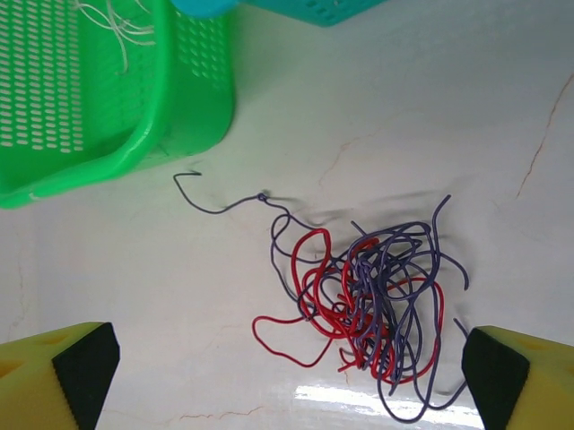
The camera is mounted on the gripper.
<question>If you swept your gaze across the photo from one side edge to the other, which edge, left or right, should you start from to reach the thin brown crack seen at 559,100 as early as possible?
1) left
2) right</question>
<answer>2</answer>
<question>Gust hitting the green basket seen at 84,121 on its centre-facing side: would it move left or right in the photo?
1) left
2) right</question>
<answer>1</answer>
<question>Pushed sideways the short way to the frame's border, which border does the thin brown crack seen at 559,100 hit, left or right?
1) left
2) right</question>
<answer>2</answer>
